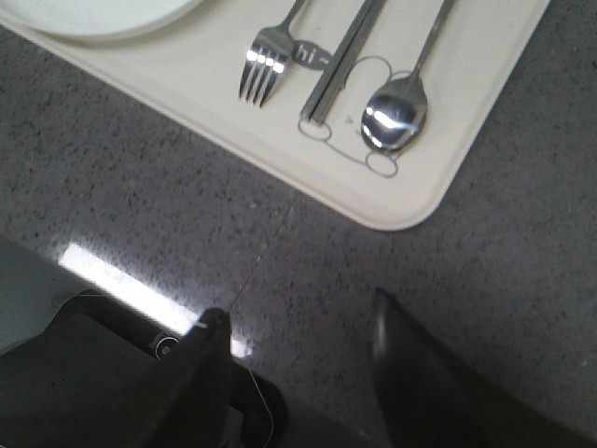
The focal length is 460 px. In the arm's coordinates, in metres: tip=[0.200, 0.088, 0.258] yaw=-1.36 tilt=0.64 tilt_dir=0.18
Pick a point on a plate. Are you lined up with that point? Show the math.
Plate: at (71, 19)
Going straight down, the gripper lands at: (301, 343)
Gap right in the image ≈ -0.142 m
Gap up in the image ≈ 0.201 m
Image right, in the arm's axes = (cos(yaw), sin(yaw)) = (cos(-1.36), sin(-1.36)) = (0.209, -0.978)
Image up, in the arm's axes = (-sin(yaw), cos(yaw)) = (0.978, 0.209)
Move = gap right × image right + gap up × image up = -0.142 × (0.209, -0.978) + 0.201 × (0.978, 0.209) = (0.167, 0.181) m
New position = tip + move = (0.200, 0.088) + (0.167, 0.181) = (0.367, 0.269) m
Distance to move = √(0.167² + 0.181²) = 0.246 m
Lined up (within 0.02 m)? 0.246 ≥ 0.02, so no
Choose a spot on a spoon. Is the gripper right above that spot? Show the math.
Spoon: at (395, 114)
Going straight down, the gripper lands at: (301, 343)
Gap right in the image ≈ 0.060 m
Gap up in the image ≈ 0.131 m
Image right, in the arm's axes = (cos(yaw), sin(yaw)) = (cos(-1.36), sin(-1.36)) = (0.209, -0.978)
Image up, in the arm's axes = (-sin(yaw), cos(yaw)) = (0.978, 0.209)
Move = gap right × image right + gap up × image up = 0.060 × (0.209, -0.978) + 0.131 × (0.978, 0.209) = (0.141, -0.031) m
New position = tip + move = (0.200, 0.088) + (0.141, -0.031) = (0.341, 0.057) m
Distance to move = √(0.141² + (-0.031)²) = 0.144 m
Lined up (within 0.02 m)? 0.144 ≥ 0.02, so no
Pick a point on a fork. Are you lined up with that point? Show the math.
Fork: at (270, 51)
Going straight down, the gripper lands at: (301, 343)
Gap right in the image ≈ -0.015 m
Gap up in the image ≈ 0.173 m
Image right, in the arm's axes = (cos(yaw), sin(yaw)) = (cos(-1.36), sin(-1.36)) = (0.209, -0.978)
Image up, in the arm's axes = (-sin(yaw), cos(yaw)) = (0.978, 0.209)
Move = gap right × image right + gap up × image up = -0.015 × (0.209, -0.978) + 0.173 × (0.978, 0.209) = (0.166, 0.051) m
New position = tip + move = (0.200, 0.088) + (0.166, 0.051) = (0.366, 0.139) m
Distance to move = √(0.166² + 0.051²) = 0.174 m
Lined up (within 0.02 m)? 0.174 ≥ 0.02, so no
